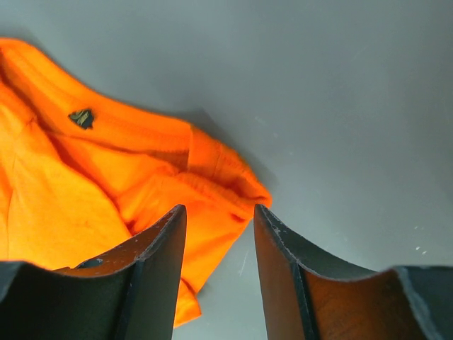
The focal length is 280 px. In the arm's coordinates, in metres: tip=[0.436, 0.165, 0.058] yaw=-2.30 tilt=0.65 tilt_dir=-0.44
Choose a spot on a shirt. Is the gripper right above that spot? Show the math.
Shirt: at (205, 184)
Going straight down, the gripper lands at: (226, 198)
Gap right in the picture ~ -0.013 m
Gap up in the picture ~ 0.007 m
Picture right, in the arm's axes = (cos(yaw), sin(yaw)) = (cos(-2.30), sin(-2.30)) = (-0.666, -0.746)
Picture up, in the arm's axes = (-sin(yaw), cos(yaw)) = (0.746, -0.666)
Move = gap right * picture right + gap up * picture up = -0.013 * (-0.666, -0.746) + 0.007 * (0.746, -0.666) = (0.014, 0.005) m
Target = tip + move = (0.436, 0.165) + (0.014, 0.005) = (0.450, 0.170) m
Length of the move = sqrt(0.014**2 + 0.005**2) = 0.015 m
Lined up (within 0.02 m)? 0.015 < 0.02, so yes
